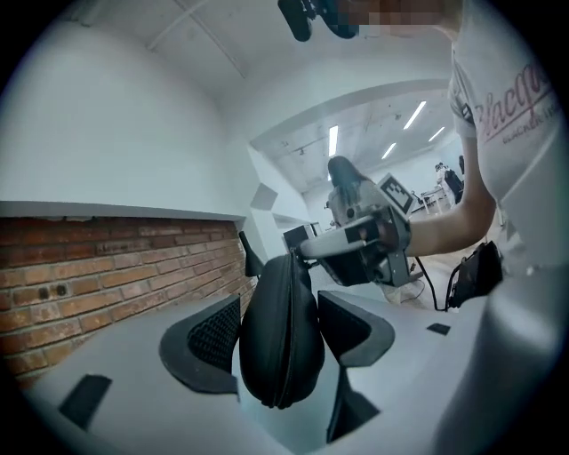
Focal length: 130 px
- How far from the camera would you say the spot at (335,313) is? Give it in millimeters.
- ~80 mm
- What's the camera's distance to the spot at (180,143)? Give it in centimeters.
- ~62 cm
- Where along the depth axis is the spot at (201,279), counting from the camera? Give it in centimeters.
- ~61 cm
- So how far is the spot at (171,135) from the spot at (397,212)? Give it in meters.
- ~1.03 m
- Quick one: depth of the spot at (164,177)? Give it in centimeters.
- ~48 cm
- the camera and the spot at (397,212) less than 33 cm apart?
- Yes
